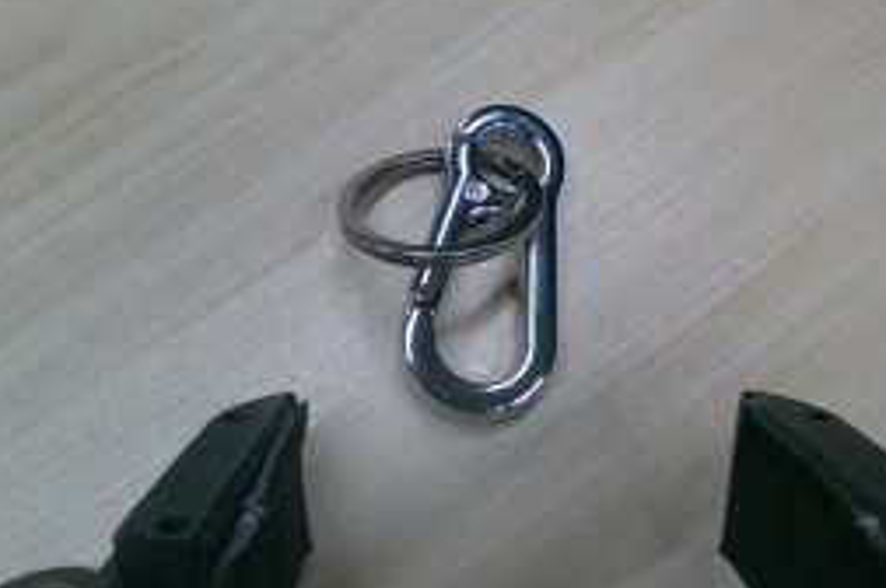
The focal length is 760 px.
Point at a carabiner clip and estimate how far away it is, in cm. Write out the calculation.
Location: (488, 218)
Endpoints: (434, 152), (545, 382)
Apparent size = √((545 - 434)² + (382 - 152)²) = 255 px
Actual size ≈ 4.1 cm
Distance from the camera = focal length · actual size / apparent size = 760 · 4.1 / 255 = 12.2 cm
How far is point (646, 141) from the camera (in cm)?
12.8
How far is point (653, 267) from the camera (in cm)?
12.3
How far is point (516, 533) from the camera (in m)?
0.113
